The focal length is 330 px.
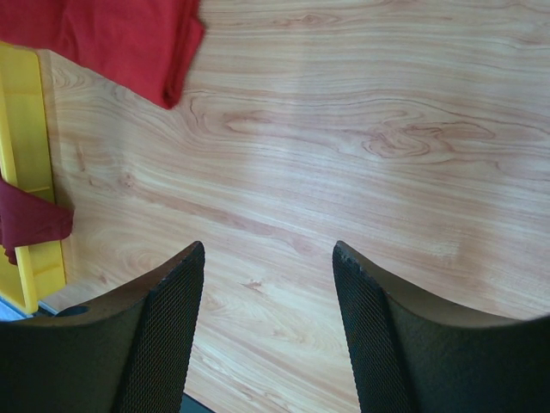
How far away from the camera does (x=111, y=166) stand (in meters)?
0.399

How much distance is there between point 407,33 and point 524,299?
0.192 m

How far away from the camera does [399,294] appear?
0.285 feet

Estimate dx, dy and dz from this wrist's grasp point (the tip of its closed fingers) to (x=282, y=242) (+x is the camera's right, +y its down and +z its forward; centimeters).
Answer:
(1.1, 1.3, 15.5)

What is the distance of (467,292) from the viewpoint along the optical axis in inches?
9.26

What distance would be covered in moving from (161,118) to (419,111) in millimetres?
243

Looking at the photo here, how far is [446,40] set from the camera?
0.205 meters

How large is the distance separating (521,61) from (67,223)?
0.521 meters

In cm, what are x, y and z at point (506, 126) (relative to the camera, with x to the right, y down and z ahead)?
(14.4, -4.8, 20.1)

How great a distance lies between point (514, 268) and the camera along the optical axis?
0.217 meters

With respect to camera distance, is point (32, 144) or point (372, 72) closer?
point (372, 72)

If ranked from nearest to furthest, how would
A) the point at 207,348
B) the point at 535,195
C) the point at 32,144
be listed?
the point at 535,195, the point at 207,348, the point at 32,144

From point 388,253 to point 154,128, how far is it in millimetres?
260

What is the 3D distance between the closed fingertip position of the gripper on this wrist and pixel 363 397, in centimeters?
6.8

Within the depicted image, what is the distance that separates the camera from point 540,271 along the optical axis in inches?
8.29

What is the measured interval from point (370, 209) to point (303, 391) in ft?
0.681

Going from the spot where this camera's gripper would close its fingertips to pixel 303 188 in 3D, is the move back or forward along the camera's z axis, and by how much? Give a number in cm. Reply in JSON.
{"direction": "forward", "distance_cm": 13.0}

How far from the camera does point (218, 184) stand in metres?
0.324

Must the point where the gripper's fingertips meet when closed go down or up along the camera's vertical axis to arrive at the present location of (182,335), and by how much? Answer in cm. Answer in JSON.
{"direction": "down", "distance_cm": 2.4}

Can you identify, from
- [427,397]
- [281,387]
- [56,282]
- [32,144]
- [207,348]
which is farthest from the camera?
[56,282]

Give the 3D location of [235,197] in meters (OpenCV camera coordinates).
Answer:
(-0.034, -0.007, 0.317)

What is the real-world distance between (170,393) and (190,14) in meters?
0.290

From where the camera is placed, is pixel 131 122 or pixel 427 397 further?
pixel 131 122

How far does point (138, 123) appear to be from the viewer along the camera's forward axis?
358 mm

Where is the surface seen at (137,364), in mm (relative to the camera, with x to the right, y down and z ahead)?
(-31, 37, 76)

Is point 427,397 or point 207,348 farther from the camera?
point 207,348

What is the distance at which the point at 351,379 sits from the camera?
0.303 metres
